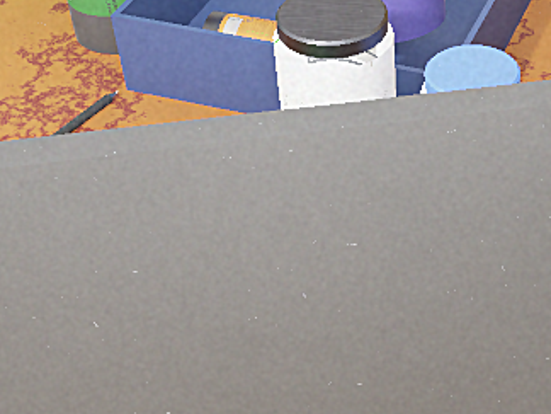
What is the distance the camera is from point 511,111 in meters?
0.572

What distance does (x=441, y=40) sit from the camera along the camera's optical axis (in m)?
1.144

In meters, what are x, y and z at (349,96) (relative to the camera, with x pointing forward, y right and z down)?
(0.902, 0.054, -0.080)

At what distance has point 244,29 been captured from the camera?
1097 millimetres

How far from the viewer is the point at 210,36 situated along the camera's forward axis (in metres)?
1.048

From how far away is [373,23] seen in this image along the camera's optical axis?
35.11 inches

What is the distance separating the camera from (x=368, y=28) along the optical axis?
0.887 m

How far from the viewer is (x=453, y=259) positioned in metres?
0.629

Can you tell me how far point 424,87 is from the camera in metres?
0.920

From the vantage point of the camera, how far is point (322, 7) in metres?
0.913
